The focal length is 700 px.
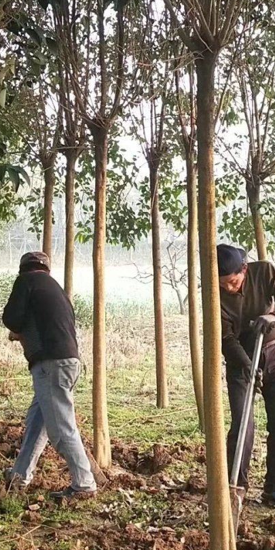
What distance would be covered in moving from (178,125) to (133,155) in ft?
2.60

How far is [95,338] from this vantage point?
5.67 m

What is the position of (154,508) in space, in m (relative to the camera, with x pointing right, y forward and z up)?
(0.12, 5.05, -1.55)

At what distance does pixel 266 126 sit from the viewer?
6180mm

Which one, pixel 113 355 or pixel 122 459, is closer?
pixel 122 459

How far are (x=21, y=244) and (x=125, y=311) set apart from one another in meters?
20.6

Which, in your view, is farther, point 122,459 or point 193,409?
point 193,409

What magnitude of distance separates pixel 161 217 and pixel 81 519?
436 cm

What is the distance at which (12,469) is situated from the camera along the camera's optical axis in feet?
18.5

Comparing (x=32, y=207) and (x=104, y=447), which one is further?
(x=32, y=207)

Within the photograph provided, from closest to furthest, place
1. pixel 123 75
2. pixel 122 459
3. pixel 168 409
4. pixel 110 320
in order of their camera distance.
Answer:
pixel 123 75, pixel 122 459, pixel 168 409, pixel 110 320

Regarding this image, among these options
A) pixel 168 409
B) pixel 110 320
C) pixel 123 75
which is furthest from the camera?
pixel 110 320

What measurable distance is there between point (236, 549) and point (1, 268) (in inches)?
1397

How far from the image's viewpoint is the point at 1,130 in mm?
4980

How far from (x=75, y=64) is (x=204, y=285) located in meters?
2.09

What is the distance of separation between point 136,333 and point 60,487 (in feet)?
32.2

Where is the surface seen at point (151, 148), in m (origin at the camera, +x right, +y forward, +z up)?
(0.14, 7.47, 1.36)

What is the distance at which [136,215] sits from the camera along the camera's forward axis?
8144 mm

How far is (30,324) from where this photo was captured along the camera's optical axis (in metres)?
5.32

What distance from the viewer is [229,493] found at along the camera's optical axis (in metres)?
4.10

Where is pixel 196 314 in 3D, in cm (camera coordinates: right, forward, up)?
(59, 709, -38)

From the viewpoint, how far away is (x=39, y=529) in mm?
4824

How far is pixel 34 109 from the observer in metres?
6.33
